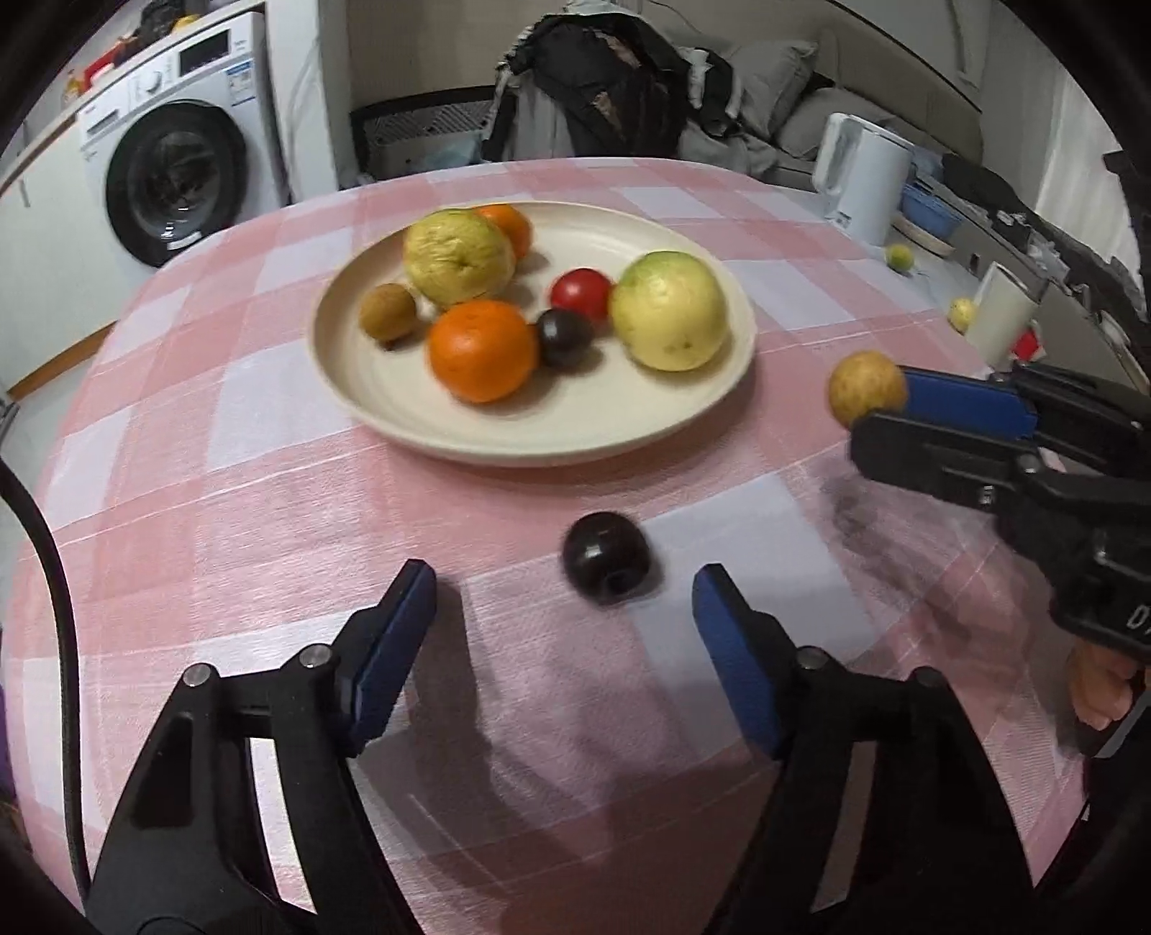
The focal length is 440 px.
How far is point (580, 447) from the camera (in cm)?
12.4
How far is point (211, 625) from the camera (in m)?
0.105
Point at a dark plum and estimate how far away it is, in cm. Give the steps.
Location: (605, 546)
Endpoints: (585, 516), (625, 596)
Size in the image = √((625 - 585)² + (596 - 516)²) = 89 px
Actual size ≈ 2.5 cm
Distance = focal length × actual size / size in the image = 440 × 2.5 / 89 = 12.4 cm
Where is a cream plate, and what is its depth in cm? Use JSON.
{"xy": [609, 407], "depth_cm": 16.8}
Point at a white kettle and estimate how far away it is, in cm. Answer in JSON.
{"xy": [865, 163], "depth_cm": 48.9}
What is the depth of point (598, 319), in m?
0.182
